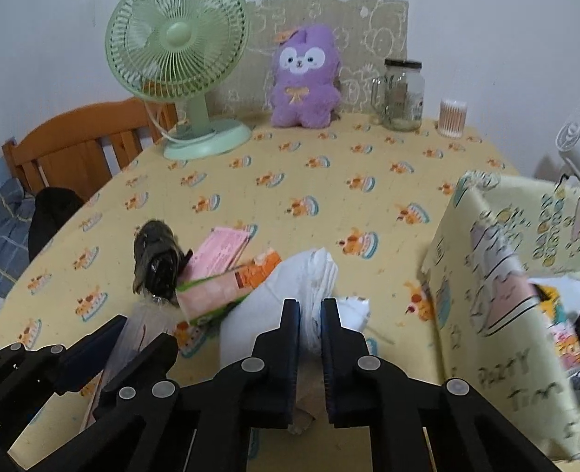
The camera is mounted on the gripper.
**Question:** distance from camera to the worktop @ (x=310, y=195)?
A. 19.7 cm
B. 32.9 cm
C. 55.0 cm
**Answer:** B. 32.9 cm

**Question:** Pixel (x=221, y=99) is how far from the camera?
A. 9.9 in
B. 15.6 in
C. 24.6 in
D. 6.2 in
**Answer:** C. 24.6 in

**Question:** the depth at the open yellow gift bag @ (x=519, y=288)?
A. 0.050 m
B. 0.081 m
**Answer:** B. 0.081 m

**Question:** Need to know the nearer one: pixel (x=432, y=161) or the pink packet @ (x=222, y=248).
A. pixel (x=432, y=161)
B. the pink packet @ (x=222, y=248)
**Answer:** B. the pink packet @ (x=222, y=248)

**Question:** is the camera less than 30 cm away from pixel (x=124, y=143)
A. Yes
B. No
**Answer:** B. No

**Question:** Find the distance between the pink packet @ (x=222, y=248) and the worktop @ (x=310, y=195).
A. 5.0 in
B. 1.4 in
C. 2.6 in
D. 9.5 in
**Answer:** A. 5.0 in

